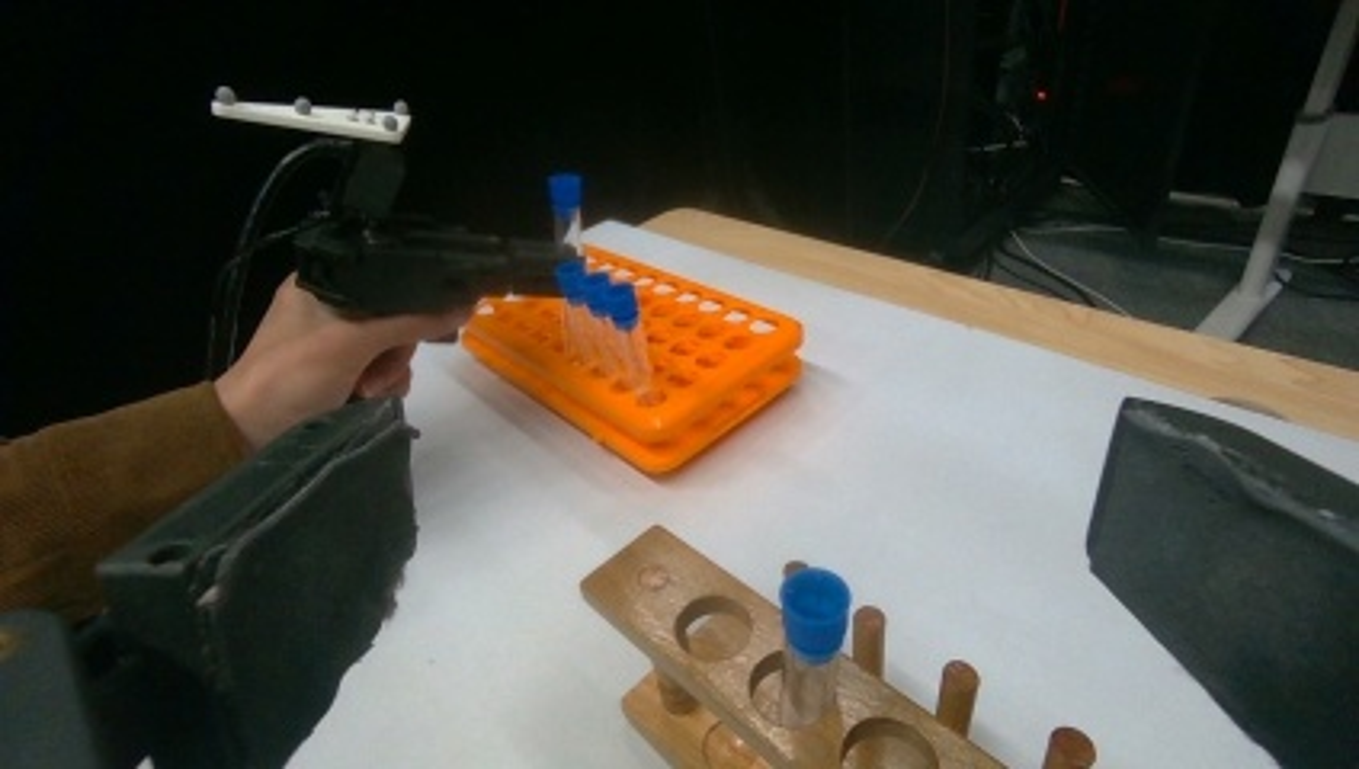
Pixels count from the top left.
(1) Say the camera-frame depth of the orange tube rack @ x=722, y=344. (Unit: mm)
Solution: 407
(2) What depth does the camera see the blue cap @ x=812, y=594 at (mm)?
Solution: 166
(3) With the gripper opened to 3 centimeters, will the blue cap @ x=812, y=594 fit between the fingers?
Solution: yes
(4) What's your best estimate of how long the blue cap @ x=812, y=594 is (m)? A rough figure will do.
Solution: 0.02
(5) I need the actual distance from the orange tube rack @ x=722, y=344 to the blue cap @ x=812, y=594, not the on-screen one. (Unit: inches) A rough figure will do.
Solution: 10
